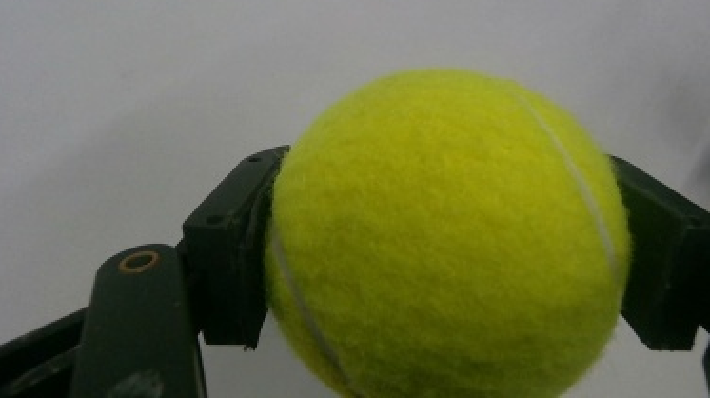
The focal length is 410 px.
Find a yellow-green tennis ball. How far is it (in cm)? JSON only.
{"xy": [450, 248], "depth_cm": 5.2}
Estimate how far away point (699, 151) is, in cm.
24.1
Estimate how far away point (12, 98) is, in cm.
14.0
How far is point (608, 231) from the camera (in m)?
0.058
